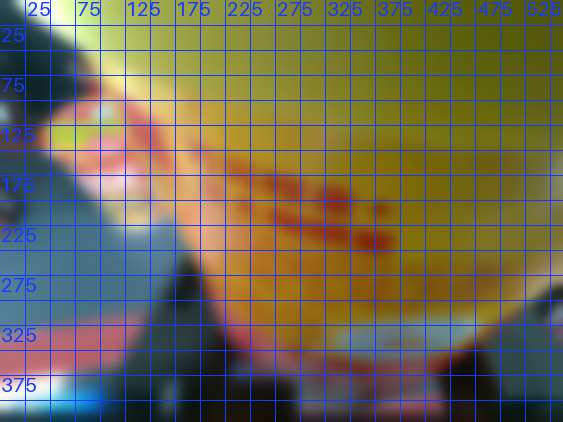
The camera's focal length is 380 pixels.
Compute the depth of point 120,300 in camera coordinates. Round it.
33 cm
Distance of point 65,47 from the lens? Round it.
44 cm
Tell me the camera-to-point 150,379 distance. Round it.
7 cm
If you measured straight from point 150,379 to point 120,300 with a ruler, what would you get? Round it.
28 cm
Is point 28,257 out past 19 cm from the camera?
yep
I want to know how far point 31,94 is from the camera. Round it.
45 cm
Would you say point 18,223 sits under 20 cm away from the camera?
nope
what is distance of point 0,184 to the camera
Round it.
37 cm
